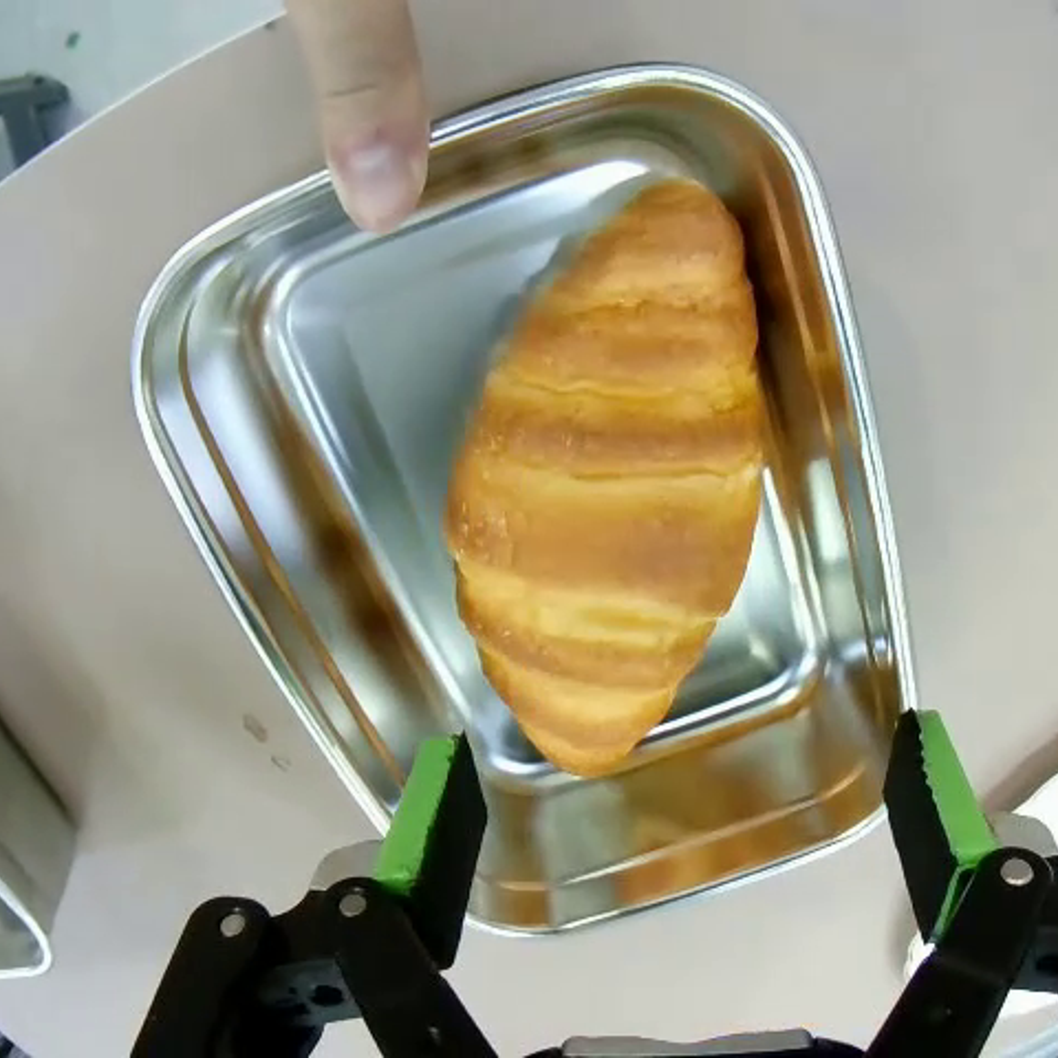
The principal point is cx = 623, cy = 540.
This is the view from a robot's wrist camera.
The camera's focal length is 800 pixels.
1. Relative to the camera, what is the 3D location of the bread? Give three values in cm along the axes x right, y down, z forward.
(-0.3, -1.1, 15.8)
